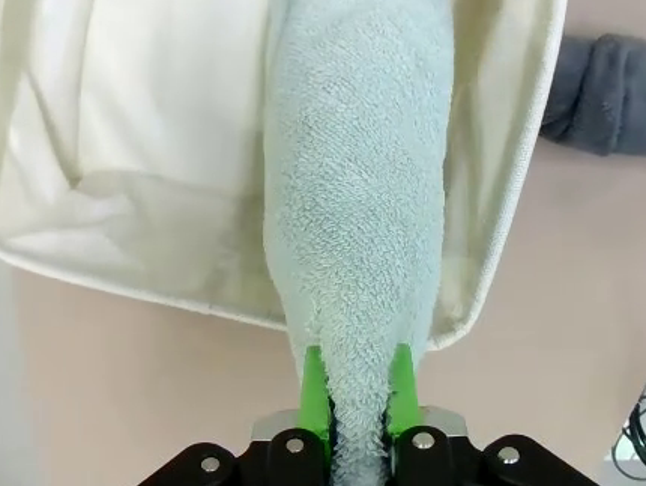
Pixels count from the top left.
Q1. Depth reading at the mint cone towel @ (353, 208)? Round it.
A1. ~16cm

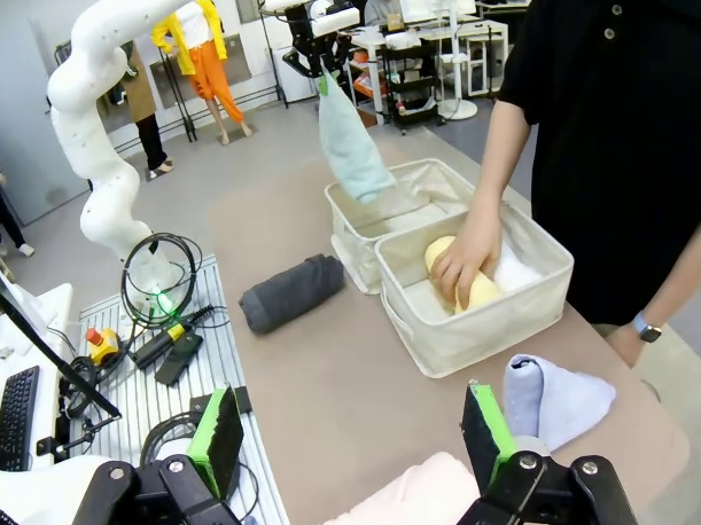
Q2. Depth reading at the pink roll @ (407, 502)? Round it.
A2. ~47cm

